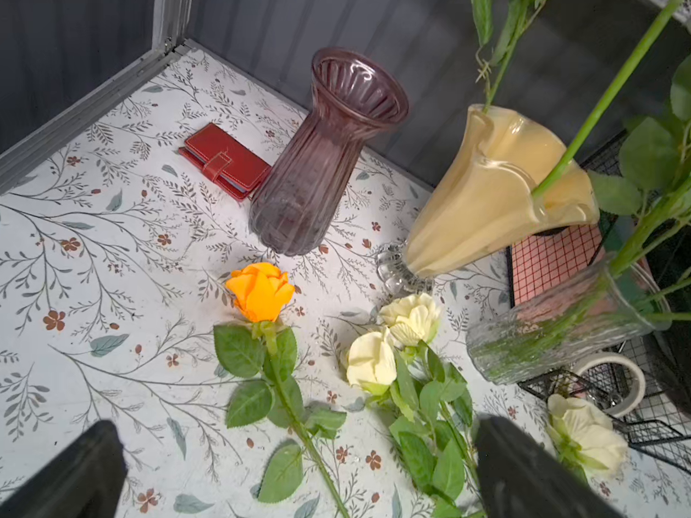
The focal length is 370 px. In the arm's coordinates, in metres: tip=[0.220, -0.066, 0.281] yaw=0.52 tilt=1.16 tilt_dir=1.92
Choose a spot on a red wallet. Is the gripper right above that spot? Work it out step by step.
Red wallet: at (221, 157)
Going straight down, the gripper lands at: (169, 503)
Offset right in the picture ≈ -0.007 m (measured parallel to the ground, though from here the point appears right of the landing spot)
Offset up in the picture ≈ 0.344 m
Picture right, in the arm's axes = (cos(yaw), sin(yaw)) = (cos(0.52), sin(0.52)) = (0.868, 0.497)
Picture up, in the arm's axes = (-sin(yaw), cos(yaw)) = (-0.497, 0.868)
Move = offset right × picture right + offset up × picture up = -0.007 × (0.868, 0.497) + 0.344 × (-0.497, 0.868) = (-0.177, 0.295) m
Target = tip + move = (0.220, -0.066) + (-0.177, 0.295) = (0.043, 0.229) m
Distance to move = √((-0.177)² + 0.295²) = 0.344 m
Lined up (within 0.02 m)? 0.344 ≥ 0.02, so no
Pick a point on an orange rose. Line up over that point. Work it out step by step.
Orange rose: at (261, 288)
Going straight down, the gripper lands at: (169, 503)
Offset right in the picture ≈ 0.050 m
Offset up in the picture ≈ 0.164 m
Picture right, in the arm's axes = (cos(yaw), sin(yaw)) = (cos(0.52), sin(0.52)) = (0.868, 0.497)
Picture up, in the arm's axes = (-sin(yaw), cos(yaw)) = (-0.497, 0.868)
Move = offset right × picture right + offset up × picture up = 0.050 × (0.868, 0.497) + 0.164 × (-0.497, 0.868) = (-0.038, 0.167) m
Target = tip + move = (0.220, -0.066) + (-0.038, 0.167) = (0.182, 0.101) m
Distance to move = √((-0.038)² + 0.167²) = 0.171 m
Lined up before moving (within 0.02 m)? 0.171 ≥ 0.02, so no
